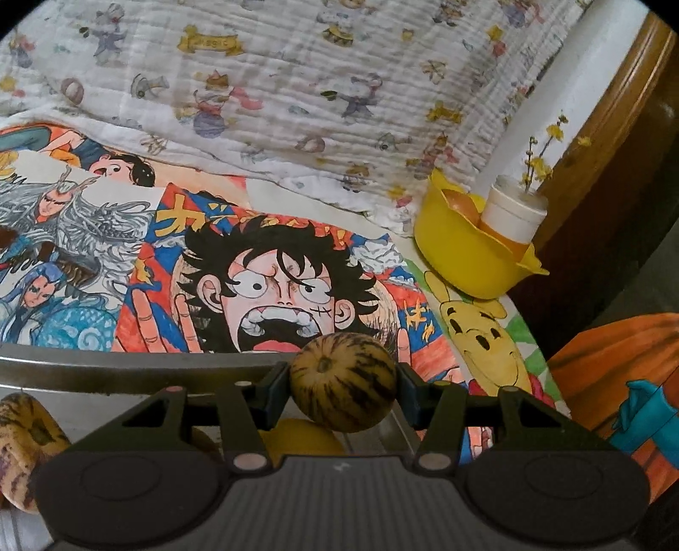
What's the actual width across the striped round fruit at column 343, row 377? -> 46 mm wide.
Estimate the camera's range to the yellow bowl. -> I'd estimate 362 mm.
